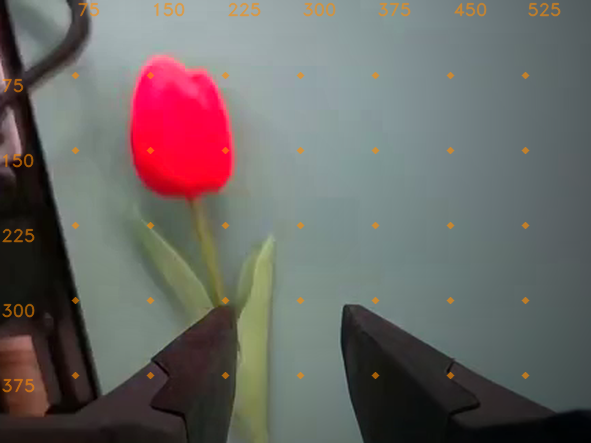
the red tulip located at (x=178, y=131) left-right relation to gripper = Left
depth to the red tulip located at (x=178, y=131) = 143 mm
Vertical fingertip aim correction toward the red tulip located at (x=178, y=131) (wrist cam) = Up
